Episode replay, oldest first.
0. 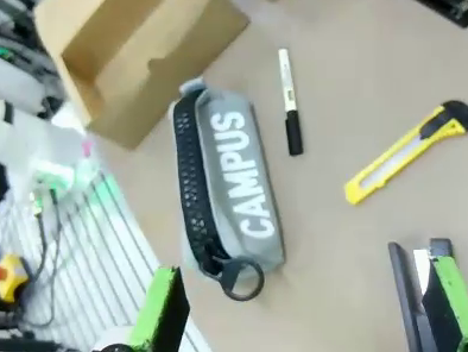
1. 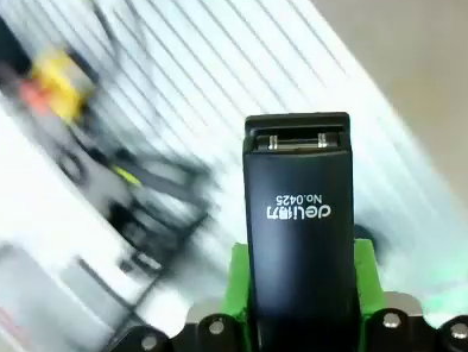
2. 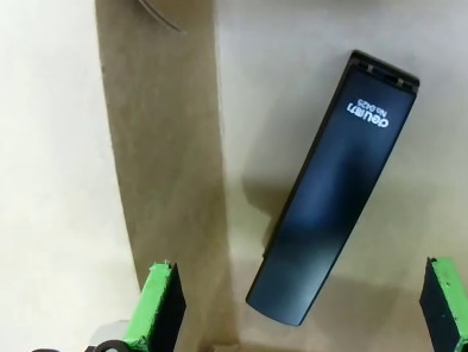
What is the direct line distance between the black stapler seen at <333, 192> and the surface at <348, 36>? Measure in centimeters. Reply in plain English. Just about 7.0 centimeters.
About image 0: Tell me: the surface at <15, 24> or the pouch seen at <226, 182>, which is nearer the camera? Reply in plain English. The pouch seen at <226, 182>, it seems.
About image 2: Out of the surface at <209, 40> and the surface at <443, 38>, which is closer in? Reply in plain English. The surface at <443, 38> is closer.
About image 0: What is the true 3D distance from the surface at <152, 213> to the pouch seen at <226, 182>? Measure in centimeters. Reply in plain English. Roughly 14.5 centimeters in a straight line.
